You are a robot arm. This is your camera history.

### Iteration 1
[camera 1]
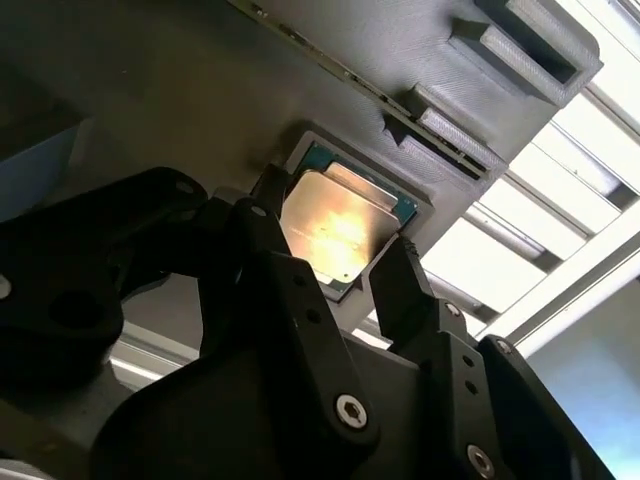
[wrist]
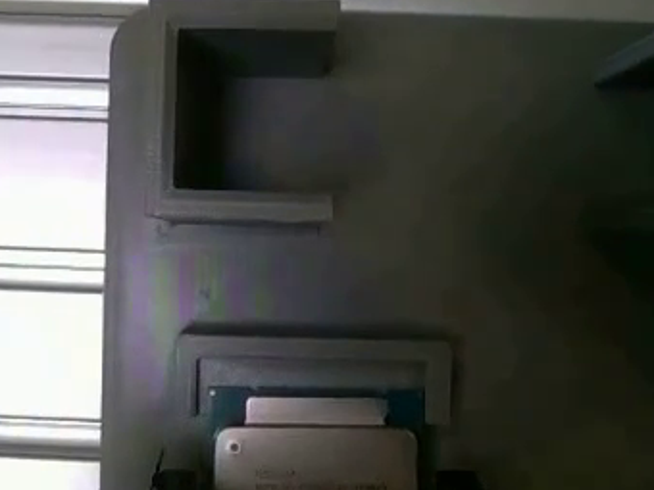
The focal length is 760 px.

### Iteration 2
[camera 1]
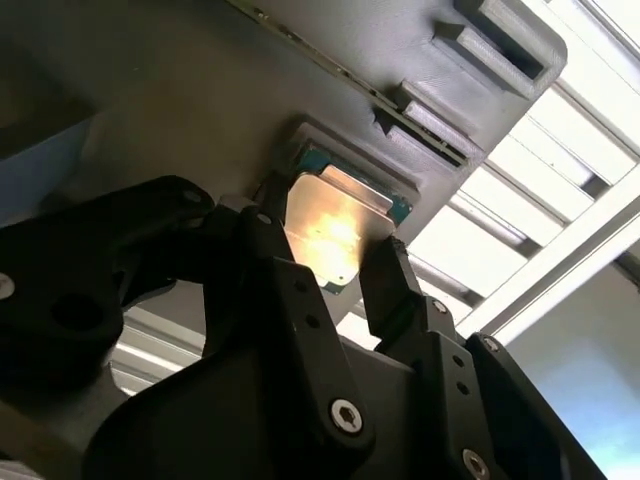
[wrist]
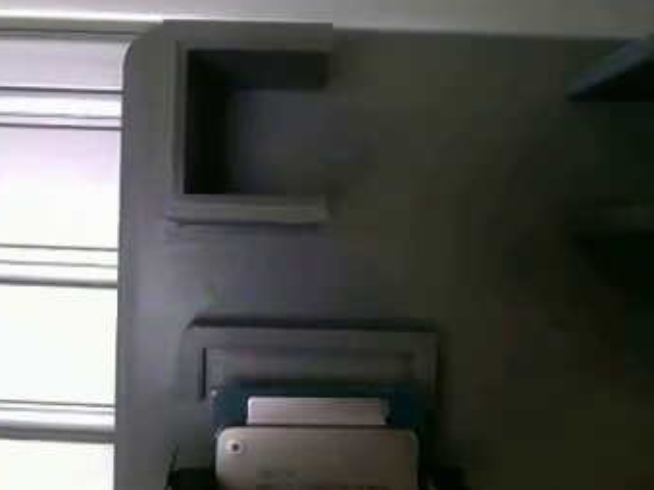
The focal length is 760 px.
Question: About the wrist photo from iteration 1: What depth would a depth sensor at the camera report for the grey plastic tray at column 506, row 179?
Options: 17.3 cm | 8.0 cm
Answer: 17.3 cm

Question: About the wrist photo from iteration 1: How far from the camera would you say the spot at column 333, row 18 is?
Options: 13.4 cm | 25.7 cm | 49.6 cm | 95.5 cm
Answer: 13.4 cm

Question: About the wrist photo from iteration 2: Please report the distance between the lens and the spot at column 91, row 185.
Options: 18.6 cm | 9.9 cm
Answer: 18.6 cm

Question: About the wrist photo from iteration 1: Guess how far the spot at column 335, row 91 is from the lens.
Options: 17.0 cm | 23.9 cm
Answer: 17.0 cm

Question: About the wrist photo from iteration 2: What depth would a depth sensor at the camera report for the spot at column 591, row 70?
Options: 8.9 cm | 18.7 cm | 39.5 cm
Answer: 18.7 cm

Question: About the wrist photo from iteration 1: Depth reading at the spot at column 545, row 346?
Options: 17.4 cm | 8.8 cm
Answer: 17.4 cm

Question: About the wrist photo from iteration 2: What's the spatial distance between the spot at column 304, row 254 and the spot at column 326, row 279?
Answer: 0.8 cm

